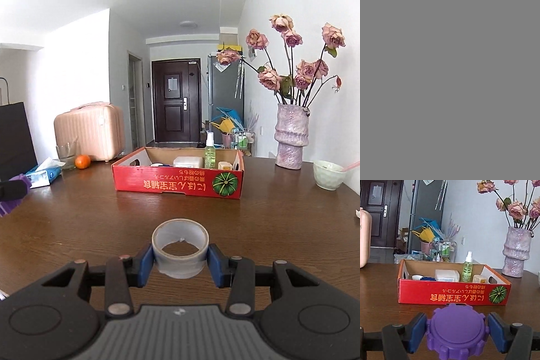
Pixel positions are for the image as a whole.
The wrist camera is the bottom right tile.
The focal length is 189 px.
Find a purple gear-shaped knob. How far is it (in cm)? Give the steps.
Location: (457, 334)
Endpoints: (426, 329), (487, 337)
Size in pixels = sqrt((487 - 426)^2 + (337 - 329)^2) = 62 px
True size ≈ 4.4 cm
Depth = focal length * true size / size in pixels = 189 * 4.4 / 62 = 13.4 cm
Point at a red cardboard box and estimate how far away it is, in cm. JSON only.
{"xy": [454, 297], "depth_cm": 51.8}
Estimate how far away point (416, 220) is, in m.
3.19
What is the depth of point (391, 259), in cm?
378.0
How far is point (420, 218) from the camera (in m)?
2.94
